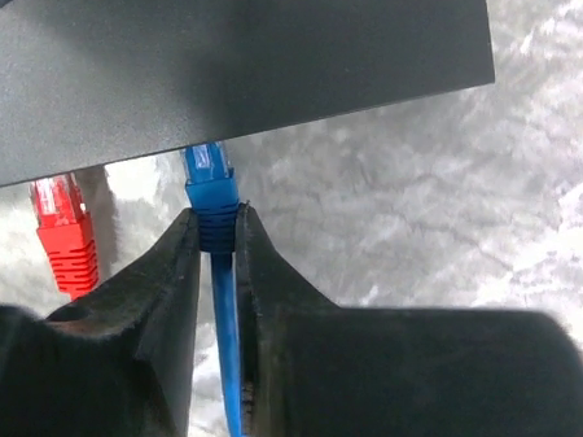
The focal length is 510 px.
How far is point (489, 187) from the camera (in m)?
0.148
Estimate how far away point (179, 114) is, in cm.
12.2
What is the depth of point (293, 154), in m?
0.149
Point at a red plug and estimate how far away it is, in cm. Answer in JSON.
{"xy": [65, 227], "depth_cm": 14.4}
